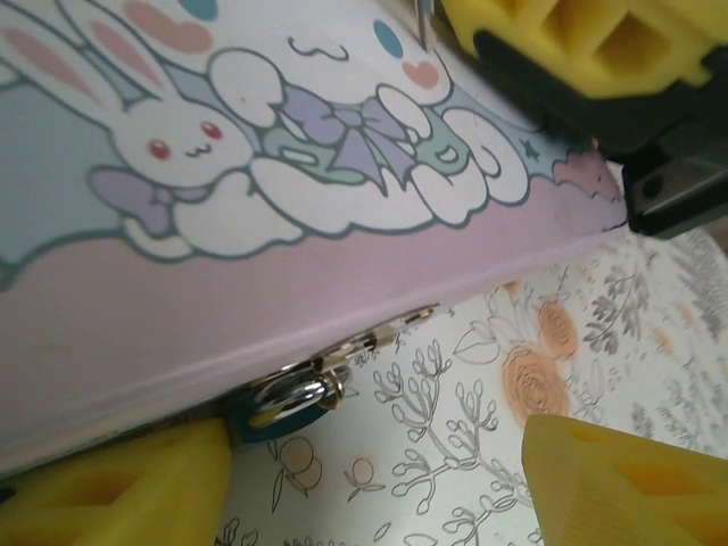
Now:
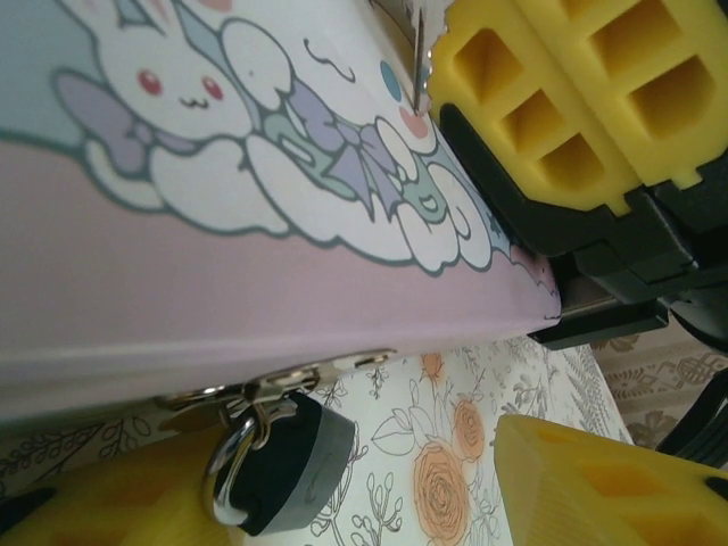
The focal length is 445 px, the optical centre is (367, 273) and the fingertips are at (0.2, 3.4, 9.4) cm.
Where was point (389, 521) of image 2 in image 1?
[485, 422]
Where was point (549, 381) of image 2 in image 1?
[648, 266]
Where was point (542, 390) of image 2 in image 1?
[640, 277]
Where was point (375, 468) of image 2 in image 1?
[462, 377]
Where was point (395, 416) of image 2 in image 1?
[474, 329]
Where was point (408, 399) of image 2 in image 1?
[486, 311]
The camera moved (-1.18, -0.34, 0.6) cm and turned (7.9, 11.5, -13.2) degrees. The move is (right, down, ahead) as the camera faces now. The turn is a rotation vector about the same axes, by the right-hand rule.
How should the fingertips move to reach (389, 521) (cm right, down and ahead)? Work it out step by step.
Match in image 1: (485, 422)
Lens distortion: small
Corrected for the turn = (485, 422) rotated by (-7.9, -11.5, 13.2) degrees = (353, 503)
Parallax in x = 353 − 389 = -36 px
Pixels from centre = 353 − 367 = -14 px
Depth = (focal length × move right − pixels from centre × move ahead) / parallax = (445 × (-1.18) − (-14) × 0.6) / (-36) = (-525.1 − (-8.4)) / (-36) = -516.7 / (-36) = 14.4 cm
Right of the camera = (x − centre x) × depth / focal length = (389 − 367) × 14.4 / 445 = 0.7 cm
Down from the camera = (y − centre y) × depth / focal length = (521 − 273) × 14.4 / 445 = 8.0 cm
From the fingertips = (right, down, depth) − fingertips = (0.7, 8.0, 14.4) − (0.2, 3.4, 9.4) = (0.5, 4.6, 5.0) cm
Between the fingers? no
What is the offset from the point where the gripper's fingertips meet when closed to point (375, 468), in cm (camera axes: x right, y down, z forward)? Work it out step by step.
Match in image 1: (462, 377)
Lens distortion: small
Corrected for the turn = (462, 377) rotated by (-7.9, -11.5, 13.2) degrees = (340, 451)
Parallax in x = 340 − 375 = -35 px
Pixels from centre = 340 − 367 = -27 px
Depth = (focal length × move right − pixels from centre × move ahead) / parallax = (445 × (-1.18) − (-27) × 0.6) / (-35) = (-525.1 − (-16.2)) / (-35) = -508.9 / (-35) = 14.5 cm
Right of the camera = (x − centre x) × depth / focal length = (375 − 367) × 14.5 / 445 = 0.3 cm
Down from the camera = (y − centre y) × depth / focal length = (468 − 273) × 14.5 / 445 = 6.4 cm
From the fingertips = (right, down, depth) − fingertips = (0.3, 6.4, 14.5) − (0.2, 3.4, 9.4) = (0.1, 3.0, 5.1) cm
Between the fingers? no
